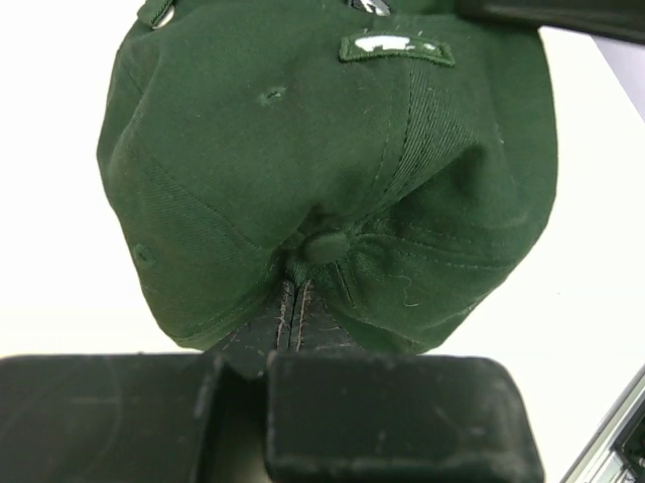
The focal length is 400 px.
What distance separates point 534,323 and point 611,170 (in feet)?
0.770

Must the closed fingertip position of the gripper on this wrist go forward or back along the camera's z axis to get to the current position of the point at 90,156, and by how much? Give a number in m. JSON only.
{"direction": "forward", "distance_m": 0.179}

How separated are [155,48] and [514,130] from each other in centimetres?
10.9

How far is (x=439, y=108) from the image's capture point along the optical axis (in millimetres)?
104

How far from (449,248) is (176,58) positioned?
0.308ft

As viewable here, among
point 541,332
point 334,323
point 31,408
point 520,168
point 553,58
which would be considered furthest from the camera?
point 553,58

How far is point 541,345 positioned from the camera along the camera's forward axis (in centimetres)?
45.2

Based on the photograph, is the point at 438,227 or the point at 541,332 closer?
the point at 438,227

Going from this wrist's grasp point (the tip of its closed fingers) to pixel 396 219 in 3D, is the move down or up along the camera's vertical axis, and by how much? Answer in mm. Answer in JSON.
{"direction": "up", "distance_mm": 25}

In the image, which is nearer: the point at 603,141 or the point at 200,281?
the point at 200,281

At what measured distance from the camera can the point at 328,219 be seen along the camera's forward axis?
110mm

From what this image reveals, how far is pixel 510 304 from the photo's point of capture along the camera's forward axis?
1.453 feet

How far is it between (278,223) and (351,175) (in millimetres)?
22

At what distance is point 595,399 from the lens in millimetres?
468

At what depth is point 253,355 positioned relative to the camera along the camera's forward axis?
0.261 feet

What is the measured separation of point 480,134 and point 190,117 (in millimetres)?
78

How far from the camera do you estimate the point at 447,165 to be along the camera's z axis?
111 mm

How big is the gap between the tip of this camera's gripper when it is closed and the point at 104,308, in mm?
243

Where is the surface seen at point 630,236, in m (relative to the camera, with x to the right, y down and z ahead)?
(0.409, -0.011, 0.507)

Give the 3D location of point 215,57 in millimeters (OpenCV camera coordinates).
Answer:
(-26, -50, 104)

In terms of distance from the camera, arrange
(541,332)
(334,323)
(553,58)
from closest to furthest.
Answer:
(334,323)
(541,332)
(553,58)

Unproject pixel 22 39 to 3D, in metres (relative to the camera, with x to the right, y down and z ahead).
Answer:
(-0.240, -0.169, 0.322)

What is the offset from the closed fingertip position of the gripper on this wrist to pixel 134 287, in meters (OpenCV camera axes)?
(-0.146, 0.019, 0.181)

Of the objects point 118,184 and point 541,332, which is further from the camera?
point 541,332

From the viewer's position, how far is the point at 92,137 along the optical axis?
0.330 m

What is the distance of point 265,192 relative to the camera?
0.097m

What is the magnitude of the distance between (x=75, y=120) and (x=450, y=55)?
326mm
